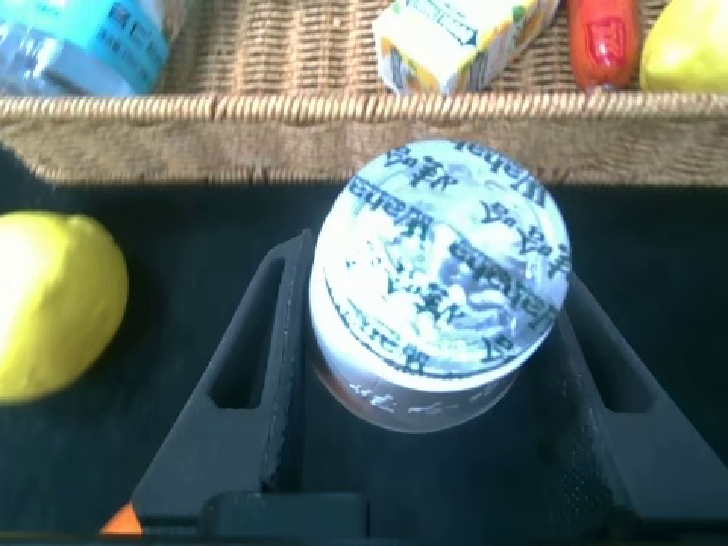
Q1. The spot at (x=170, y=231) nearer to the lens than the spot at (x=311, y=108)? Yes or no?
A1. No.

Q2. From this vantage point, how far off is the spot at (x=158, y=231)? A rough figure will do. Write numbers in words.
A2. Twenty-four centimetres.

Q3. Need depth of the spot at (x=181, y=342) from the camera. A rough figure will do. Write numbers in words.
A3. Twenty-three centimetres.

Q4. Camera-to-spot at (x=190, y=161) range? A rough figure will do. Write numbers in words.
A4. Twenty-three centimetres.

Q5. Find the distance between the spot at (x=122, y=31) and the camera. A rough figure will do. Write numbers in words.
A5. Twenty-one centimetres.

Q6. Guess how far the spot at (x=531, y=53) is from the lens. A rough figure will do. Write numbers in words.
A6. Twenty-four centimetres.

Q7. How much is the distance from the spot at (x=158, y=231) to the spot at (x=181, y=342)? A rough figure will do. Write numbers in words.
A7. Six centimetres.

